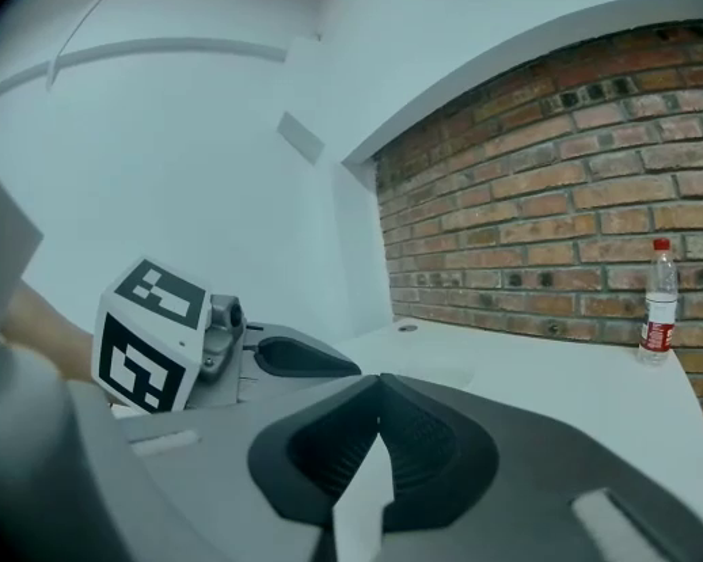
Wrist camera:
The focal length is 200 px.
[INFO] measured distance the surface at (337,144) to the surface at (337,97): 8.3 inches.
[INFO] estimated depth of the surface at (364,143): 25.3 inches.
[INFO] more remote of the surface at (337,144) and the surface at (523,188): The surface at (337,144).
[INFO] measured depth of the surface at (367,250): 32.2 inches.
